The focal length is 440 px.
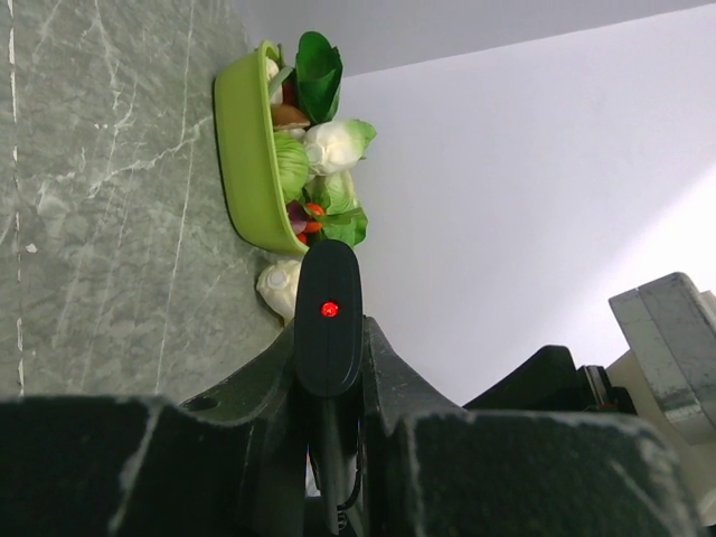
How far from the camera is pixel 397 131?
0.891 m

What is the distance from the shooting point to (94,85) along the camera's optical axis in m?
0.333

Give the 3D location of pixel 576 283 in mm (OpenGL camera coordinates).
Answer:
(405, -23, -802)

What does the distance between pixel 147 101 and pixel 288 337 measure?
38.0 cm

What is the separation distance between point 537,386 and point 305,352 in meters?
0.128

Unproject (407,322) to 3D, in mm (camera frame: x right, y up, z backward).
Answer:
(98, -98, -837)

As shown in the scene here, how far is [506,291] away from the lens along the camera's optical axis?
818mm

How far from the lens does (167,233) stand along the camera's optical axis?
0.404m

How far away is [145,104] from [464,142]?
2.061 ft

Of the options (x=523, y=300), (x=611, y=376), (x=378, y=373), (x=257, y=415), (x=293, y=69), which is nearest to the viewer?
(x=257, y=415)

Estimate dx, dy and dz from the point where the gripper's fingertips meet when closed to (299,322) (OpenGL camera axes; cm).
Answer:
(-0.7, 0.6, 5.4)

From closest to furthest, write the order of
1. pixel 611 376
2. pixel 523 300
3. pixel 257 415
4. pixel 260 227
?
pixel 257 415
pixel 611 376
pixel 260 227
pixel 523 300

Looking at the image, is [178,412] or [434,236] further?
[434,236]

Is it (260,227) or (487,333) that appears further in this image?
(487,333)

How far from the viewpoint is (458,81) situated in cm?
88.7

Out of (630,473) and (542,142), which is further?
(542,142)

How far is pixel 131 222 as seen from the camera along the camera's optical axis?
13.95 inches

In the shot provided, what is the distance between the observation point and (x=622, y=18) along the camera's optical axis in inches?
33.05

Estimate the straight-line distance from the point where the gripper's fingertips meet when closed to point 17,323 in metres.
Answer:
0.204

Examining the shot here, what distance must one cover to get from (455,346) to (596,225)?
345 millimetres

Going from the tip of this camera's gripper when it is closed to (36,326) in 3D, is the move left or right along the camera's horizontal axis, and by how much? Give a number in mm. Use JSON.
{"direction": "left", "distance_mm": 180}

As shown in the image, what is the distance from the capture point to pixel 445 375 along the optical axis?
81.6 centimetres

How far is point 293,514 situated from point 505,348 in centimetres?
77.7

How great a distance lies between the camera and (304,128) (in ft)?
2.050

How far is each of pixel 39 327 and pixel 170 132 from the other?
25.1 cm

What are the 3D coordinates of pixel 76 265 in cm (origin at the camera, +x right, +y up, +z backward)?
(-18.7, 0.4, -28.9)

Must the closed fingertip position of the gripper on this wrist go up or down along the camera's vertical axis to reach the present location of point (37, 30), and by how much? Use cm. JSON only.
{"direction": "up", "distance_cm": 17.7}
